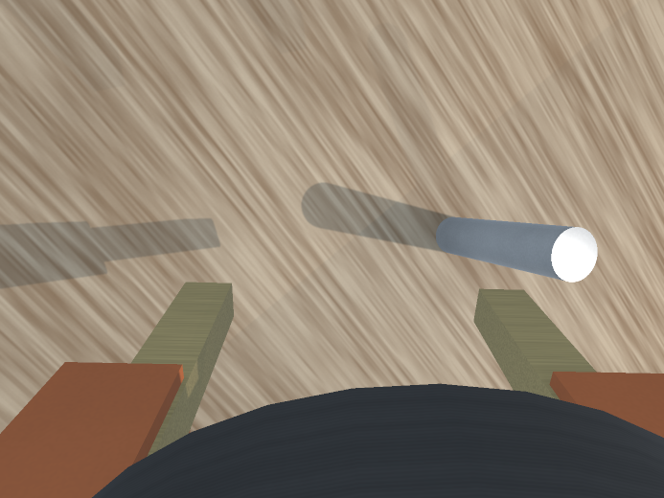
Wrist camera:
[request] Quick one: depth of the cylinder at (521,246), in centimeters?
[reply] The cylinder at (521,246) sits about 17.1 centimeters away.
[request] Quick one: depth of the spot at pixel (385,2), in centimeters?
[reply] The spot at pixel (385,2) sits about 21.7 centimeters away.
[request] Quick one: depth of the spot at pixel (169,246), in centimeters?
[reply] The spot at pixel (169,246) sits about 20.5 centimeters away.
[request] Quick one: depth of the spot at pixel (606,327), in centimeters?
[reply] The spot at pixel (606,327) sits about 27.4 centimeters away.
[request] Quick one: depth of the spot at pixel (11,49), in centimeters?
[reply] The spot at pixel (11,49) sits about 18.1 centimeters away.
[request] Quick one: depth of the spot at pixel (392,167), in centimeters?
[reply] The spot at pixel (392,167) sits about 22.8 centimeters away.
